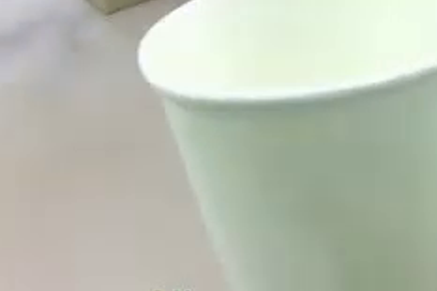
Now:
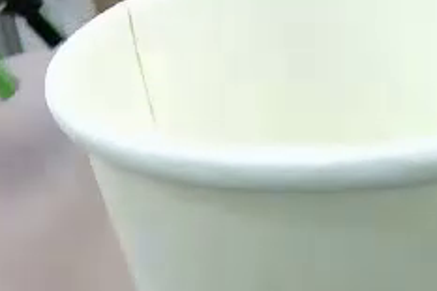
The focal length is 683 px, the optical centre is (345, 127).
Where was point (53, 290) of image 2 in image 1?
[46, 105]
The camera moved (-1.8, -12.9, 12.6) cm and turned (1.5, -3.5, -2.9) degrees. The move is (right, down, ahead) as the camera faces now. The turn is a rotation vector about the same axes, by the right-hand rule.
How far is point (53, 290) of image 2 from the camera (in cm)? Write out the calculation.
In image 1: (46, 105)
Lens distortion: too large to triangulate
Estimated depth ≈ 43.4 cm
